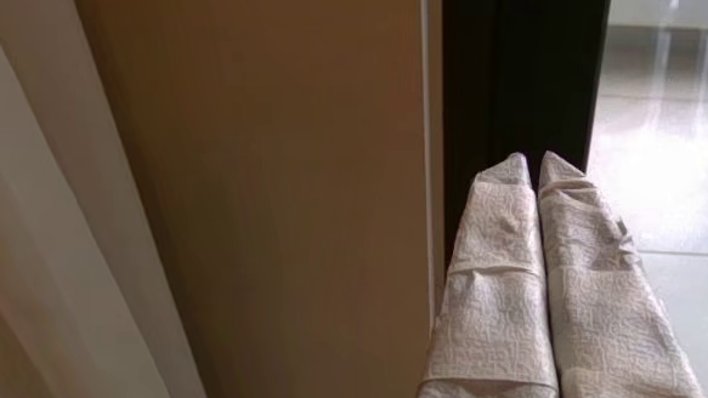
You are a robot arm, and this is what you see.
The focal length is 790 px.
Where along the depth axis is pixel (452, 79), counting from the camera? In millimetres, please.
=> 537
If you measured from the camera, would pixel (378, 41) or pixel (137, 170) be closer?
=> pixel (378, 41)
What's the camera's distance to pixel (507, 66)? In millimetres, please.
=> 583
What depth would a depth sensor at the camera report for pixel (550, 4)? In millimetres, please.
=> 551
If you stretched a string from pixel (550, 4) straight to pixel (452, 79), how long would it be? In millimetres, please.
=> 92
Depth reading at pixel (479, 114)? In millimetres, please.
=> 552
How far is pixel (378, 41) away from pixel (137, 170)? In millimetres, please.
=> 180
